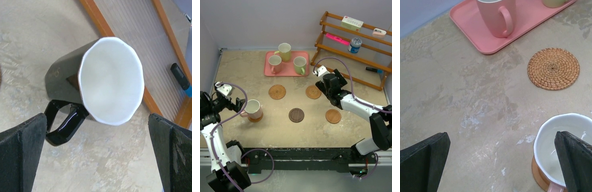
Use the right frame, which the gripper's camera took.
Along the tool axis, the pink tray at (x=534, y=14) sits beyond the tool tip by 40 centimetres.
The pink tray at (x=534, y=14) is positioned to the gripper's right.
